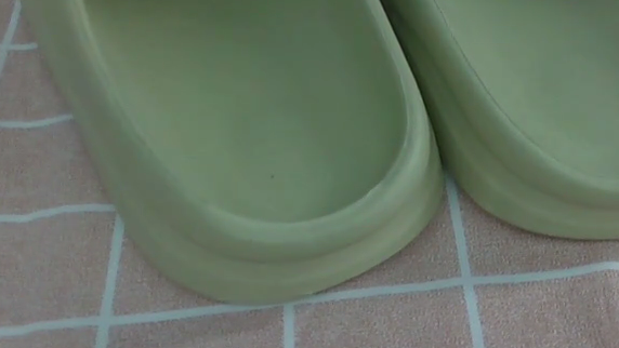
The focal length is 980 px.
- What's the 3D distance the olive slides at pixel [367, 21] to the surface at [343, 138]? Answer in metres. Answer in a sentence.
- That's roughly 0.036 meters.
- What's the 3D distance the surface at [250, 193] to the surface at [332, 265]? Answer in metres. Answer in a sentence.
- That's roughly 0.031 meters.
- What's the 3D distance the surface at [315, 196] to the surface at [474, 215]? Answer in metres. Answer in a sentence.
- That's roughly 0.046 meters.
- What's the 3D distance the surface at [10, 186] to the surface at [301, 223]? Answer in metres. Answer in a sentence.
- That's roughly 0.101 meters.
- Distance of the surface at [250, 193] from the lens? Answer in metres. Tell me briefly.
- About 0.265 meters from the camera.
- Say the depth of the olive slides at pixel [367, 21]. Answer in metres. Tell me briefly.
- Maybe 0.279 meters.
- Measured from the camera, is the surface at [10, 186] farther than the surface at [301, 223]? True or false?
- True
- Check: the surface at [332, 265] nearer than 0.5 meters to camera? True or false?
- True
